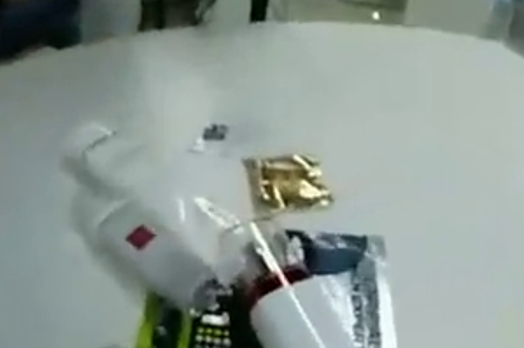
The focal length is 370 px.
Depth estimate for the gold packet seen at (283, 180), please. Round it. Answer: 31 centimetres
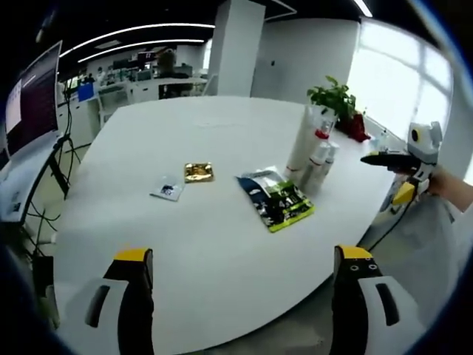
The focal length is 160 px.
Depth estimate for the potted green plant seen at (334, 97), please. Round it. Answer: 78 centimetres
